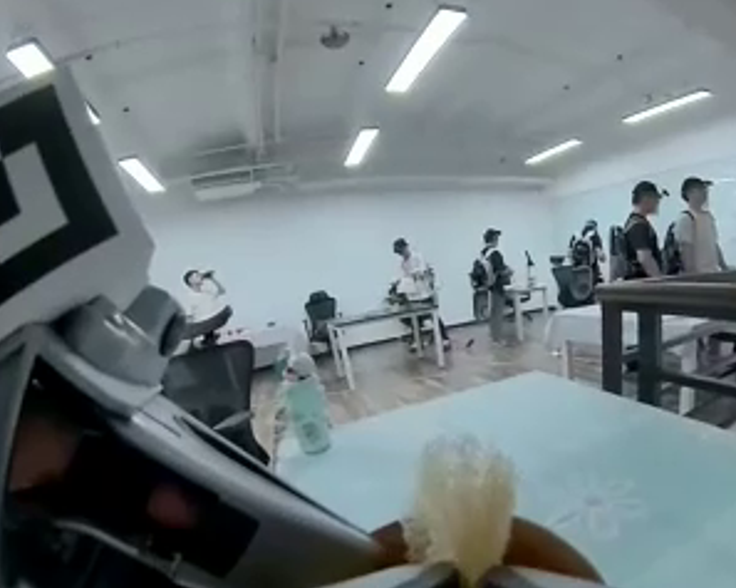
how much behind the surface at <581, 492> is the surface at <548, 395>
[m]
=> 0.400 m
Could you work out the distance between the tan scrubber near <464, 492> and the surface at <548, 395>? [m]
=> 0.864 m
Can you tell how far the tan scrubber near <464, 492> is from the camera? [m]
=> 0.093 m
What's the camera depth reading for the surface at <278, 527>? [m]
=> 0.096 m
